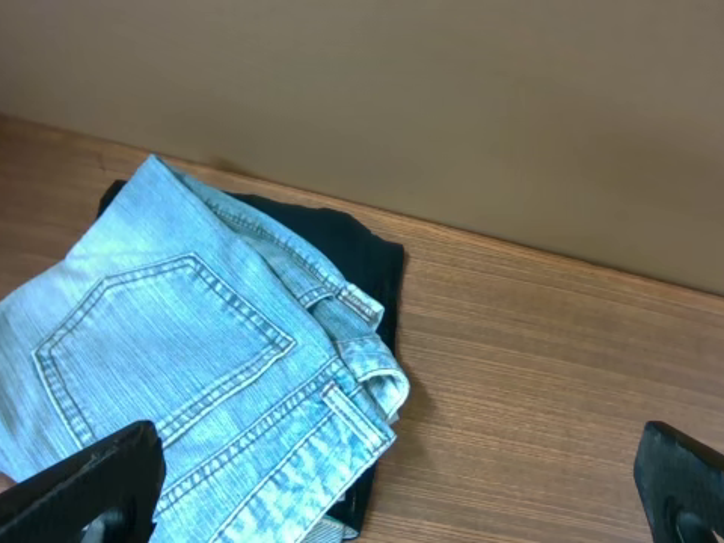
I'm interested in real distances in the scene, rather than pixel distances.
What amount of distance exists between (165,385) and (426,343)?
0.198 m

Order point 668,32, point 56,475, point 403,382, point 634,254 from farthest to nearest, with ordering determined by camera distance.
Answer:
1. point 634,254
2. point 403,382
3. point 668,32
4. point 56,475

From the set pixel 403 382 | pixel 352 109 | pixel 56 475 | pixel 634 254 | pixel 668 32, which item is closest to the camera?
pixel 56 475

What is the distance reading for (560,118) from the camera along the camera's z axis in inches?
11.94

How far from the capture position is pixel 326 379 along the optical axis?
0.312m

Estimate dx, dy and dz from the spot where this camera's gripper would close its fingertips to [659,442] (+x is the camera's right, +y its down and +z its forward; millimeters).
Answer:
(46, -3, -12)

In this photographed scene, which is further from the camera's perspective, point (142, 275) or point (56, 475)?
point (142, 275)

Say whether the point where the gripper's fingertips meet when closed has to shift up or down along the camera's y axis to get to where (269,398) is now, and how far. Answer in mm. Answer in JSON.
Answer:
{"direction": "down", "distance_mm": 46}

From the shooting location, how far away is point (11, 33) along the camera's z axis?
392 mm

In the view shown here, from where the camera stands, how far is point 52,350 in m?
0.325

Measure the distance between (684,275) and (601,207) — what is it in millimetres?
124

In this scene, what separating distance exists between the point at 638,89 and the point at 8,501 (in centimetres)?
31.6

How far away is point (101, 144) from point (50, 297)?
21.2 cm

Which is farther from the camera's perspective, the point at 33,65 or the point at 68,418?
the point at 33,65

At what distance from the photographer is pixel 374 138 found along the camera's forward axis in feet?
1.233

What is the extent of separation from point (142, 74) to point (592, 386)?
43.4 centimetres

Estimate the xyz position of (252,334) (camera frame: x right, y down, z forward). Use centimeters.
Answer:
(-7.3, 4.3, 34.0)

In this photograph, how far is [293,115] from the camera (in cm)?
37.9

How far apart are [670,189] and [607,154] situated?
0.189 feet

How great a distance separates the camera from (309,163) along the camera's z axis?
0.431m

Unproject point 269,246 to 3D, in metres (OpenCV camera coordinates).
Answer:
(-0.070, -0.019, 0.385)

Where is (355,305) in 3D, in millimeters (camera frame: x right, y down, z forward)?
(-4, 25, 366)

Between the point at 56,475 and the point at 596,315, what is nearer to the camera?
the point at 56,475

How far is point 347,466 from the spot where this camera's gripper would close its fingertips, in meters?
0.214

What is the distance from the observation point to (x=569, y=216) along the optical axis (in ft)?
1.272

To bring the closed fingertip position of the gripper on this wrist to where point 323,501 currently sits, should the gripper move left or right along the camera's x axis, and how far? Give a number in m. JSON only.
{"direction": "left", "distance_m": 0.029}

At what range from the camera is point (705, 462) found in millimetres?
71
